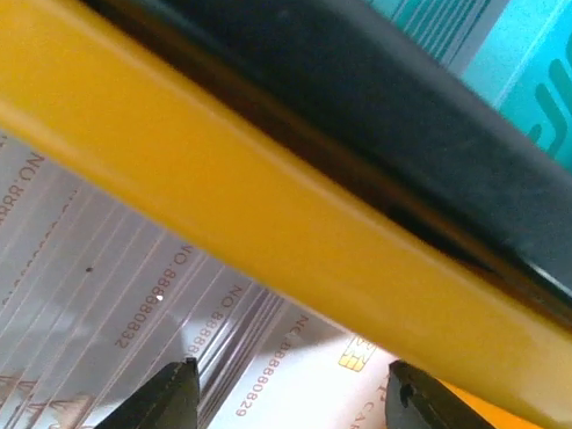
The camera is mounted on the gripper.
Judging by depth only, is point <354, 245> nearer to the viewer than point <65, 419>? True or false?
true
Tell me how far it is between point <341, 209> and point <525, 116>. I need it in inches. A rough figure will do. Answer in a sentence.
The direct distance between point <341, 209> and point <525, 116> works out to 3 inches.
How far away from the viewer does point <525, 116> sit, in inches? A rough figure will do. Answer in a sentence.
Point <525, 116> sits 4 inches from the camera.
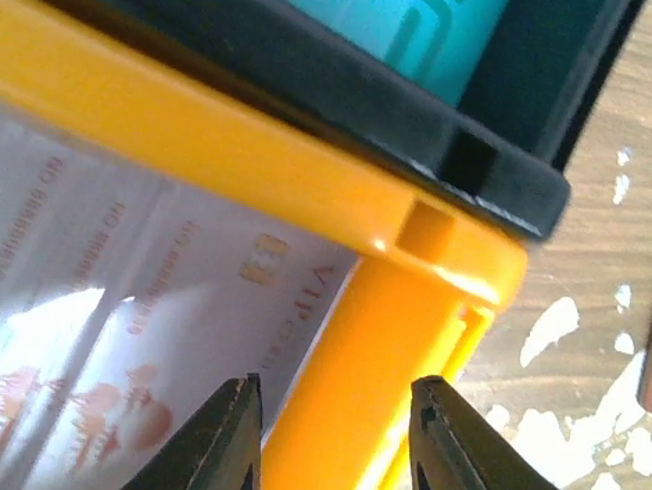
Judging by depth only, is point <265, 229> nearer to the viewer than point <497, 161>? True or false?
false
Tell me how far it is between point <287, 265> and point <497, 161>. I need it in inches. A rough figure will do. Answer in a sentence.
The direct distance between point <287, 265> and point <497, 161> works out to 3 inches.
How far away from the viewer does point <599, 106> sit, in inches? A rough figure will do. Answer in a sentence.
Point <599, 106> sits 7 inches from the camera.
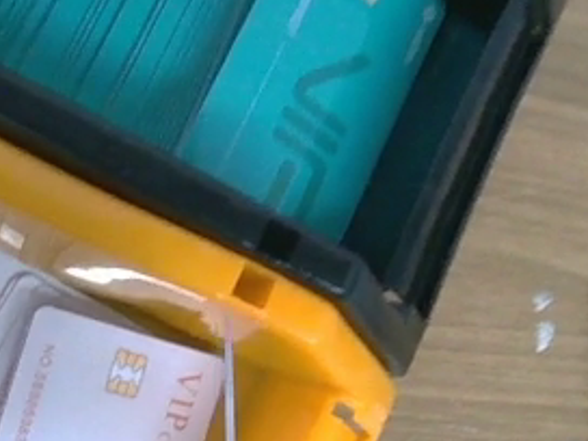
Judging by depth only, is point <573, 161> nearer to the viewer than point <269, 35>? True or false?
false
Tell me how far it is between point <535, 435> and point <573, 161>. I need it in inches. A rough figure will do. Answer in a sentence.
The direct distance between point <535, 435> and point <573, 161> works out to 3 inches.
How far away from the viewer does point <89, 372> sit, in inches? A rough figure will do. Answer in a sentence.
Point <89, 372> sits 8 inches from the camera.
